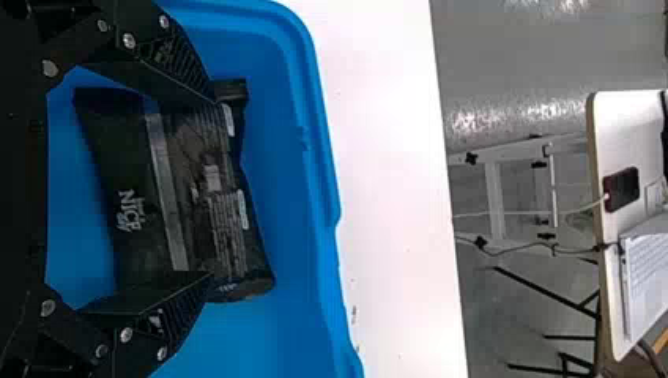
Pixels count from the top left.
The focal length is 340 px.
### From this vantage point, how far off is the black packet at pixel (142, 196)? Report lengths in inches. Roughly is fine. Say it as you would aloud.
seven inches

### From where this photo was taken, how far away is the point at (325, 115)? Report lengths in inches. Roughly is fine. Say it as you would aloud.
seven inches

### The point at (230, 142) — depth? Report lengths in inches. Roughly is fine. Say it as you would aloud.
eight inches

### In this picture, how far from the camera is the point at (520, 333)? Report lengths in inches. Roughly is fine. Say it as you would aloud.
seventy-two inches

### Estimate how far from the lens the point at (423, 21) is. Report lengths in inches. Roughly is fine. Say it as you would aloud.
thirteen inches

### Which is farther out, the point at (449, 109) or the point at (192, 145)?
the point at (449, 109)

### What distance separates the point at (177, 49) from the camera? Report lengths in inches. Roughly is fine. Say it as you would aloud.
five inches

